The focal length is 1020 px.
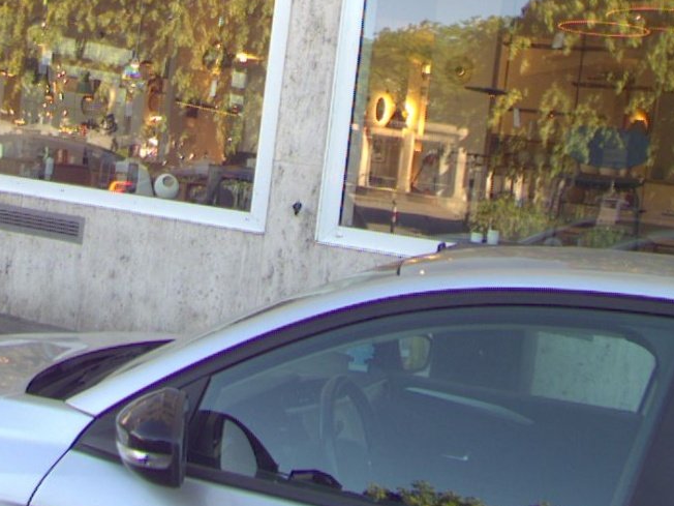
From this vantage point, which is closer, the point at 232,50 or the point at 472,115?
the point at 472,115

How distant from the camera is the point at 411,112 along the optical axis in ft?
68.5

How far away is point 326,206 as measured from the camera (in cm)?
654

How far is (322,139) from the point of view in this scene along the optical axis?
6.50 meters

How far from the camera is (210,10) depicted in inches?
481

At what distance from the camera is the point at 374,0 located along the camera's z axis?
6.77m

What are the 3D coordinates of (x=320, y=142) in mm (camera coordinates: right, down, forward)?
(-112, -671, 6498)

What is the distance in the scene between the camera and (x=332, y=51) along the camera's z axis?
253 inches

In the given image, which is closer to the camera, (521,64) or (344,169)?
(344,169)

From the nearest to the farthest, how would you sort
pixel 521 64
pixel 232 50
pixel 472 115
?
1. pixel 472 115
2. pixel 232 50
3. pixel 521 64

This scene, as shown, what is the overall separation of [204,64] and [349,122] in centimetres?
610

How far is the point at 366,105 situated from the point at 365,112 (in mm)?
119

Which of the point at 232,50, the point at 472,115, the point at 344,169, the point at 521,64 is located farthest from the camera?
the point at 521,64

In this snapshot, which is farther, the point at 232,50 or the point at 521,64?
the point at 521,64

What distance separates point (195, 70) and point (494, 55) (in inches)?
134

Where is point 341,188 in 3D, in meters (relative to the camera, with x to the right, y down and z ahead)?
(0.01, -0.39, 6.53)

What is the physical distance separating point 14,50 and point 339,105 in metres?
14.1

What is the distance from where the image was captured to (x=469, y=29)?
1164 cm

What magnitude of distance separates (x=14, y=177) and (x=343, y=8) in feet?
9.79

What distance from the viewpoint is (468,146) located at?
1171cm

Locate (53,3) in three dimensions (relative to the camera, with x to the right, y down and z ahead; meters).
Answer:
(-5.61, -4.75, 19.38)

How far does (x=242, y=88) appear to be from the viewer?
27423mm

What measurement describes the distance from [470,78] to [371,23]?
5.07 m
